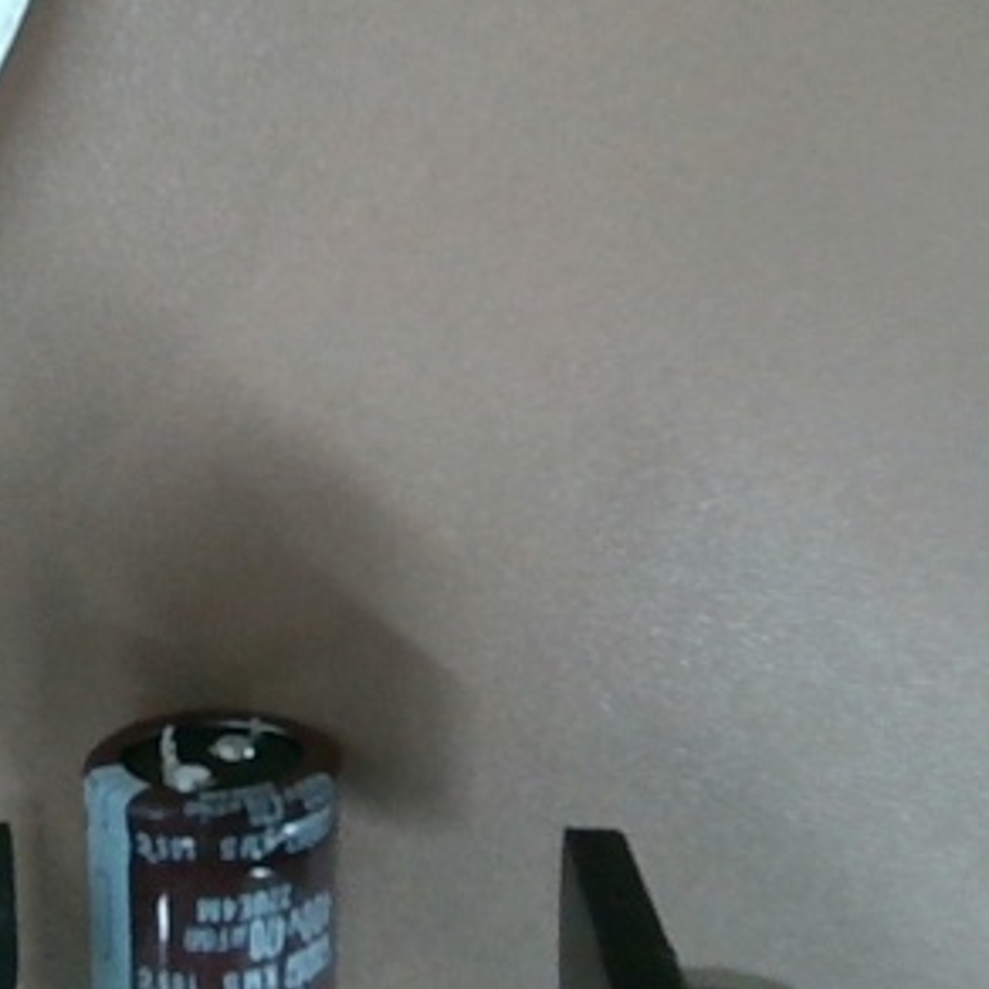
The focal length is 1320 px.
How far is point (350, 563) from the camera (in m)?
0.17
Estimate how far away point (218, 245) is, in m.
0.16
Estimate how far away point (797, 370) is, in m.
0.17
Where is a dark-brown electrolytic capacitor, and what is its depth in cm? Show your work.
Location: (215, 946)
Endpoints: (89, 946), (337, 946)
Span in the image = 337 - 89 = 248 px
True span ~ 2.9 cm
Distance = focal length * true span / span in the image = 1320 * 2.9 / 248 = 15.4 cm
